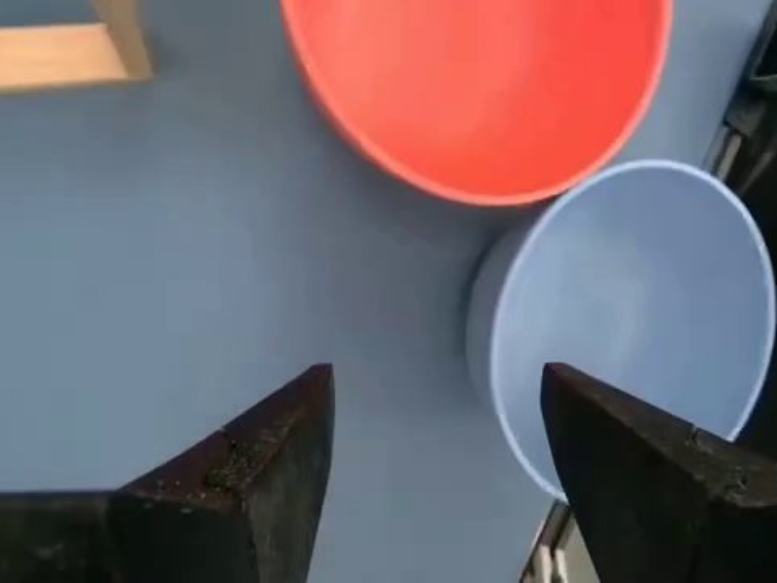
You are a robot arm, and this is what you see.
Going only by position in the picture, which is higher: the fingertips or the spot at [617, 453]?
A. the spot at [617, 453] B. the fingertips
B
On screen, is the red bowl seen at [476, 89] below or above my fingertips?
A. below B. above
B
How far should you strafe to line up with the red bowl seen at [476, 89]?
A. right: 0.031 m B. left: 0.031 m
A
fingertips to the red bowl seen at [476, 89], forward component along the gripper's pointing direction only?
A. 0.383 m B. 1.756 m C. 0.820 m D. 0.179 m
D
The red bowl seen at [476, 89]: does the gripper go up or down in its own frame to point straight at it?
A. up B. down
A
